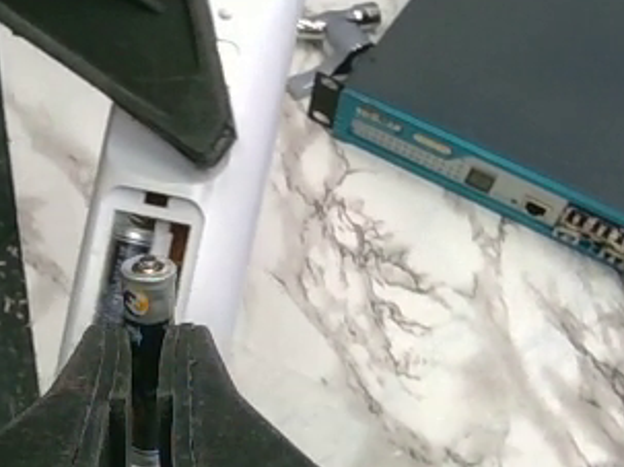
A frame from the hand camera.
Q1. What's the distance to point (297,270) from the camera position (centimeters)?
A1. around 48.0cm

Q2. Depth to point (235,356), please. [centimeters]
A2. around 44.2cm

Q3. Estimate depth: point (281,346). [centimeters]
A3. around 44.9cm

